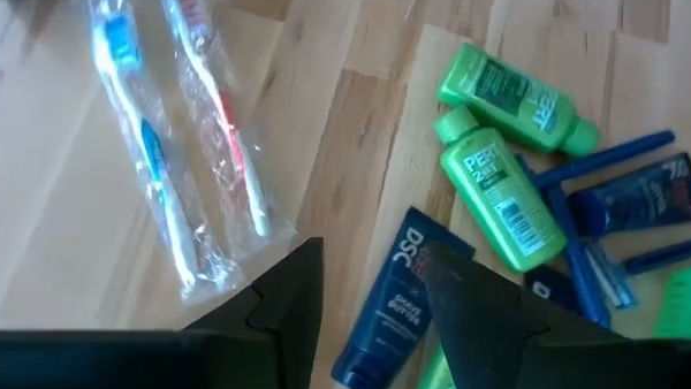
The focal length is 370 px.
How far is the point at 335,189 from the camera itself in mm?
219

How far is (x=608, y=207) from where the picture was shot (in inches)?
8.17

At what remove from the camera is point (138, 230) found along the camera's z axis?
20.2 centimetres

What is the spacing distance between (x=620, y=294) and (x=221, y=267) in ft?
0.724

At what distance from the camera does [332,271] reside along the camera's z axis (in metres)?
0.209

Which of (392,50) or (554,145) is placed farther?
(392,50)

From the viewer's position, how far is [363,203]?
0.219 metres

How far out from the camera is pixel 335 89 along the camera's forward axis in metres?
0.233

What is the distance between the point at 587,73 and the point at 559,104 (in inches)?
2.49

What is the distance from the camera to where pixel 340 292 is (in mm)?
207

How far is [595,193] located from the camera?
0.211 meters

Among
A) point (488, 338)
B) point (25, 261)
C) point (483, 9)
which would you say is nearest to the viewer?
point (488, 338)

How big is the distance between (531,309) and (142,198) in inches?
7.99

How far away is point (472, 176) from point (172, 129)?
0.172 m

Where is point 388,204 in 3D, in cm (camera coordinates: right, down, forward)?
(2.5, 0.6, 22.1)

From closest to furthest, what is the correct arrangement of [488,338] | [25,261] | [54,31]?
1. [488,338]
2. [25,261]
3. [54,31]

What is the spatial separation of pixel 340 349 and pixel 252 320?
0.502ft

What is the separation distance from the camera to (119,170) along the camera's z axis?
20.7 cm

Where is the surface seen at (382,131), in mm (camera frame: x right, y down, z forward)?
(23, -39, 231)

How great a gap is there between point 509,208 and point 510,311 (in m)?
0.149

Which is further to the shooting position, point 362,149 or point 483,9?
point 483,9

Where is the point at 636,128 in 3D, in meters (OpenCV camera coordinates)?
(0.197, -0.045, 0.253)

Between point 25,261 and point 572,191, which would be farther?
point 572,191
